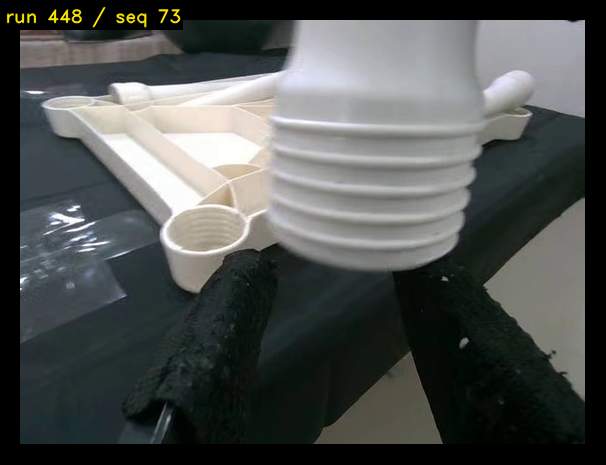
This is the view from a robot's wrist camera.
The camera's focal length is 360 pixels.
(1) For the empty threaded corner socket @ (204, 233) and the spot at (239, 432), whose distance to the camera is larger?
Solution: the empty threaded corner socket @ (204, 233)
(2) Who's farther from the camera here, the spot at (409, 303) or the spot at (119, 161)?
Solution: the spot at (119, 161)
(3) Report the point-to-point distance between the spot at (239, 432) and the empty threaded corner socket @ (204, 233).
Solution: about 20.4 cm
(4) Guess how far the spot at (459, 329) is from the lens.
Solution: about 6.5 cm
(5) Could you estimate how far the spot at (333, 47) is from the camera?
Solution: about 6.5 cm
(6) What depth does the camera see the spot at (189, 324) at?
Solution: about 6.5 cm
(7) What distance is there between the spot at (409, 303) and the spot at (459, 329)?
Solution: about 1.9 cm
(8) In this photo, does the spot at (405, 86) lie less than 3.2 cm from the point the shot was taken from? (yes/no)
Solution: no
